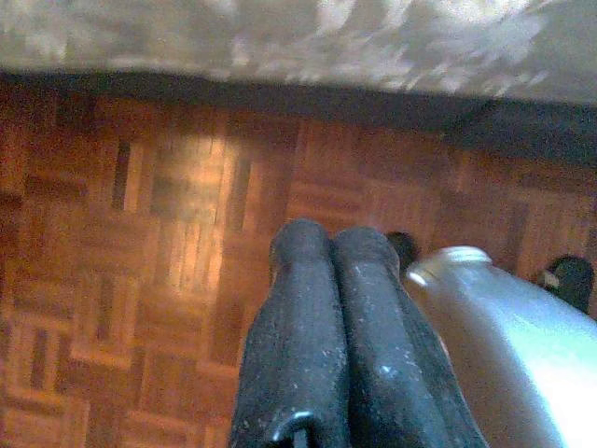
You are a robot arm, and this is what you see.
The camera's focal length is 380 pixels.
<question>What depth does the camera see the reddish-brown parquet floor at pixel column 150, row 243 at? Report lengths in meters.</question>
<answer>~0.721 meters</answer>
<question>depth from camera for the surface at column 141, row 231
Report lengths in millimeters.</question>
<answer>~722 millimeters</answer>
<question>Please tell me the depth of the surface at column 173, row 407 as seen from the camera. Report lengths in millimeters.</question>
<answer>~744 millimeters</answer>
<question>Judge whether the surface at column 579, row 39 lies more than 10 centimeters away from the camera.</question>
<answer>yep</answer>
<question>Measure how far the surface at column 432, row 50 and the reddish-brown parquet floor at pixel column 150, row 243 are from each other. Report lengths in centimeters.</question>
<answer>~60.9 centimeters</answer>
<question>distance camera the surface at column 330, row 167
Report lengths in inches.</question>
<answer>~26.3 inches</answer>
